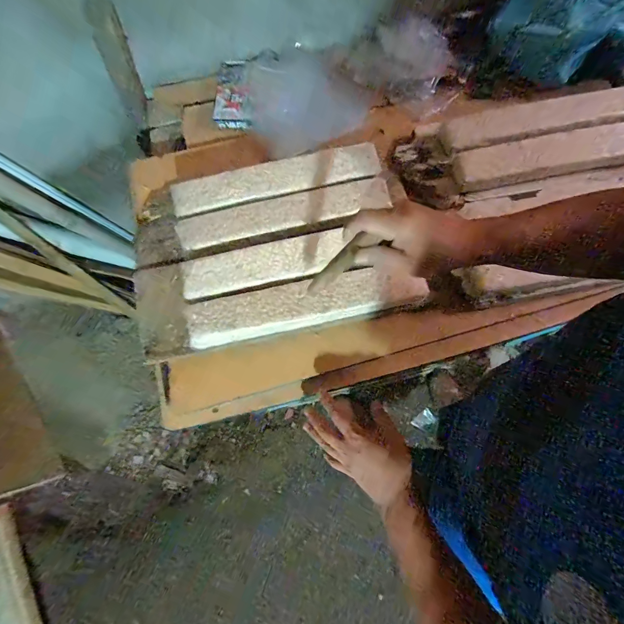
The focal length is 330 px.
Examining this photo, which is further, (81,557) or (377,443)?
(81,557)

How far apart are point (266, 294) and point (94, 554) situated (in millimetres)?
1607

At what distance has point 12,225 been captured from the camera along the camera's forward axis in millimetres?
956

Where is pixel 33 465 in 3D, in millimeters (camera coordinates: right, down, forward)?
(-1147, 632, 1352)

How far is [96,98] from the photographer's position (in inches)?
31.75

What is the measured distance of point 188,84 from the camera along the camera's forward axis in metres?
0.732

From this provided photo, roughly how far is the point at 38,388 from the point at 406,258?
6.123 ft

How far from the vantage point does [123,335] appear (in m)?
1.566

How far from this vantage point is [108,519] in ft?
4.859

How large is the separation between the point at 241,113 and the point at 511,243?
60.0cm

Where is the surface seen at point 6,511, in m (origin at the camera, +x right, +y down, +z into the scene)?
(-1.162, 0.758, 1.251)

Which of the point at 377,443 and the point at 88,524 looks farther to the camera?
the point at 88,524

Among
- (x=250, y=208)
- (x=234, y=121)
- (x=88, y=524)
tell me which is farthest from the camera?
(x=88, y=524)

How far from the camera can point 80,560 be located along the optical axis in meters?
1.347

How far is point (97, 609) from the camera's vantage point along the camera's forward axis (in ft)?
4.262

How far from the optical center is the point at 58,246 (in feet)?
3.550

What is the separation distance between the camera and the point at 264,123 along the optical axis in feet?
2.273

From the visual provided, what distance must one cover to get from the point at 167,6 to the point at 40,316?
157.6 cm

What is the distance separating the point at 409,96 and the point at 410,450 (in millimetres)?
714

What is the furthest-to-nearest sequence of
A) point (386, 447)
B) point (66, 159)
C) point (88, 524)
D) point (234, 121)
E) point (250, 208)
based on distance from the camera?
point (88, 524), point (66, 159), point (234, 121), point (250, 208), point (386, 447)

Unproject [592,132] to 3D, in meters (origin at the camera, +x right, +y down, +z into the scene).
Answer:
(0.508, -0.324, 0.595)

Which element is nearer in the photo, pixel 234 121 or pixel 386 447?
pixel 386 447

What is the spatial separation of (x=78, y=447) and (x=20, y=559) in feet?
1.376
